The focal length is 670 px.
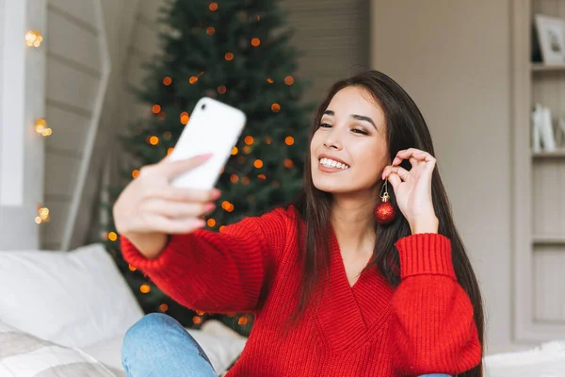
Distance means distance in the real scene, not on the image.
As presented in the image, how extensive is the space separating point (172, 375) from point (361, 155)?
0.71 m

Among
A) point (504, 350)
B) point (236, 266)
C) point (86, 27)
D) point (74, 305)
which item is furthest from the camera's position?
point (504, 350)

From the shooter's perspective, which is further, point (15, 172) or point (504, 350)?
point (504, 350)

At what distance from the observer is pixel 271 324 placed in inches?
59.6

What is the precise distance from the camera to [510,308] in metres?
3.58

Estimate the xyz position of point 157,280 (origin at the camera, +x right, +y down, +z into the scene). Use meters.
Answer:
(-0.19, 0.14, 1.04)

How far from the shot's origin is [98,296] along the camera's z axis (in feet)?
6.91

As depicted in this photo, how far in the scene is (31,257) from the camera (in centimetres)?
196

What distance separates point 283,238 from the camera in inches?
61.7

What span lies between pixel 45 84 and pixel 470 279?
1.77m

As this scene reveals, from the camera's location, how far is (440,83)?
3.63 meters

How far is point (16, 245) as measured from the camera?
2188 millimetres

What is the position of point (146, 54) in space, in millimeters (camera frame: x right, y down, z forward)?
(-709, -699, 3484)

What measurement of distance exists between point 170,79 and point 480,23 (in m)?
1.73

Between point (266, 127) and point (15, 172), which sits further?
point (266, 127)

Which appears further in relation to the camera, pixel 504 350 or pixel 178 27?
pixel 504 350

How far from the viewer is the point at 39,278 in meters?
1.89

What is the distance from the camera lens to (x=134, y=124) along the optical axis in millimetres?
3027

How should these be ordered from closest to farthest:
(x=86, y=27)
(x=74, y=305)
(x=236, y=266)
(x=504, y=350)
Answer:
(x=236, y=266) → (x=74, y=305) → (x=86, y=27) → (x=504, y=350)

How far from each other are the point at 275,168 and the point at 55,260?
1135 millimetres

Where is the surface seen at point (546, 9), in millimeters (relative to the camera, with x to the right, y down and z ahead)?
(1486, -1004, 3764)

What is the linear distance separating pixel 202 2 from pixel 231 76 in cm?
36

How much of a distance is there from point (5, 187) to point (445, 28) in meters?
2.45
